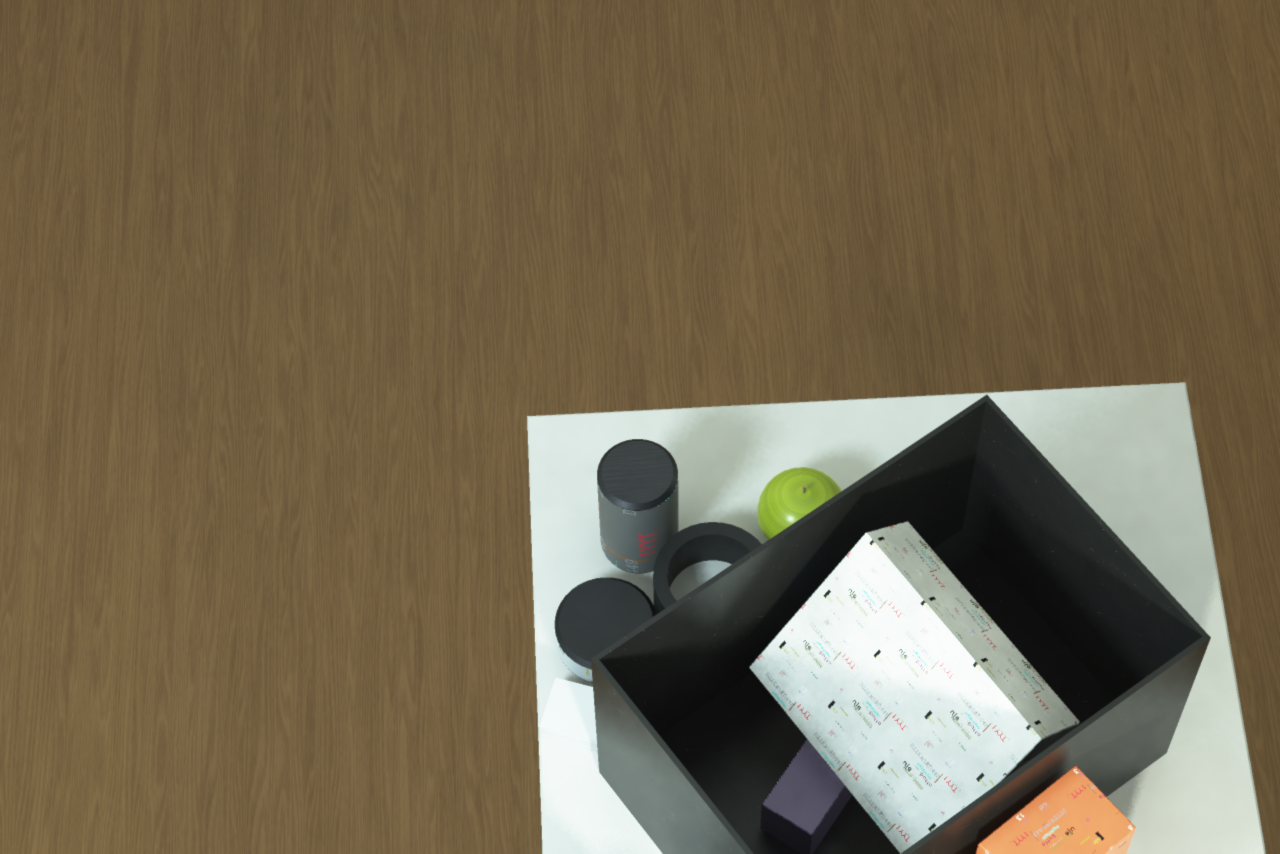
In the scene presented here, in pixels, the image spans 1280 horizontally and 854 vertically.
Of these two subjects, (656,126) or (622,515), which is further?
(656,126)

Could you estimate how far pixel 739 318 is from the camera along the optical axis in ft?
10.86

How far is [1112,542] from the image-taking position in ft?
6.95

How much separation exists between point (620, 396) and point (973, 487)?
1.01 metres

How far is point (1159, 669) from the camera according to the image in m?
2.06

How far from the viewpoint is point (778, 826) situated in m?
2.20

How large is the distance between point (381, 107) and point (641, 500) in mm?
1343

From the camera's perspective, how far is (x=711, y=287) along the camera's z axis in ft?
10.93

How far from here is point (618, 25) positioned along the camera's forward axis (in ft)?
11.56

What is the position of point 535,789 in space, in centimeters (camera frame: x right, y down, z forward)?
(-11.3, 39.2, 301.9)

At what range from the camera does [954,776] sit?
210.7 cm

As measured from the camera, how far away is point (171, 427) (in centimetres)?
324.7

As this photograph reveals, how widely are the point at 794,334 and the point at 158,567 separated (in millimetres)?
787

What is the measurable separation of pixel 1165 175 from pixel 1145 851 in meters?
1.36

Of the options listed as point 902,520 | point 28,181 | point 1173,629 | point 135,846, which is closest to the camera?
point 1173,629

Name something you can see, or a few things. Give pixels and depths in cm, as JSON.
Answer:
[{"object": "box", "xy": [908, 686], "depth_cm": 212.2}]

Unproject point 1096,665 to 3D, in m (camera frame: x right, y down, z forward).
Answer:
(0.372, 0.194, 2.276)

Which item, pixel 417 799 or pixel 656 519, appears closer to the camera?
pixel 656 519
